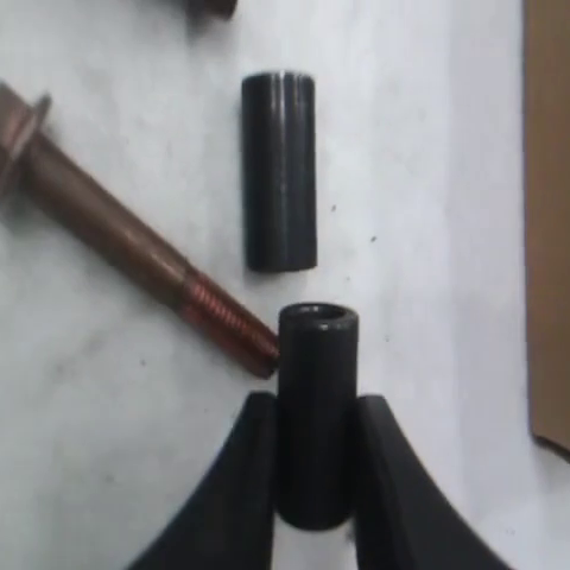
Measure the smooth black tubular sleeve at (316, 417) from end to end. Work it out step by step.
Actual size: about 4.2 cm
Edges: (314, 530), (319, 303)
Apparent size = sqrt((319 - 314)^2 + (530 - 303)^2) = 227 px
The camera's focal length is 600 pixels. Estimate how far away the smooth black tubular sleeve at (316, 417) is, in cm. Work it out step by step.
Depth = focal length * actual size / apparent size = 600 * 4.2 / 227 = 11.1 cm
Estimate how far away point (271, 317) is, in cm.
16.6
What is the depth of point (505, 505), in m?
0.210
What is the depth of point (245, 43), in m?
0.155
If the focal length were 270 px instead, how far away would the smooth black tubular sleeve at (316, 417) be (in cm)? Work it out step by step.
Depth = focal length * actual size / apparent size = 270 * 4.2 / 227 = 5.0 cm
